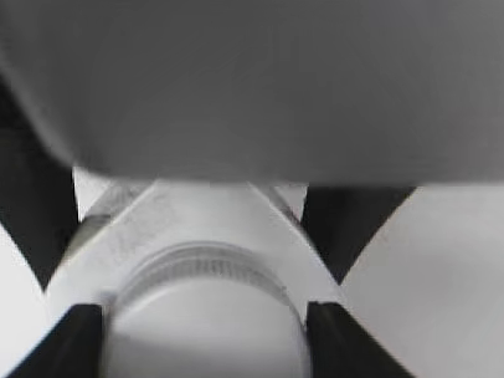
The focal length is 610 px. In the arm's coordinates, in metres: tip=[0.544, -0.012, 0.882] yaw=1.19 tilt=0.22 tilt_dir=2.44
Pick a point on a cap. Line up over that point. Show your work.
Cap: pixel (204, 377)
Spot straight below the gripper: (206, 351)
Gap right in the picture ≈ -0.002 m
Gap up in the picture ≈ 0.001 m
Picture right, in the arm's axes = (cos(yaw), sin(yaw)) = (cos(1.19), sin(1.19)) = (0.372, 0.928)
Picture up, in the arm's axes = (-sin(yaw), cos(yaw)) = (-0.928, 0.372)
Move = gap right · picture right + gap up · picture up = -0.002 · (0.372, 0.928) + 0.001 · (-0.928, 0.372) = (-0.002, -0.001) m
Target = tip + move = (0.544, -0.012) + (-0.002, -0.001) = (0.542, -0.013) m
Distance to move = √((-0.002)² + (-0.001)²) = 0.002 m
Lined up to begin with (within 0.02 m)? 0.002 < 0.02, so yes
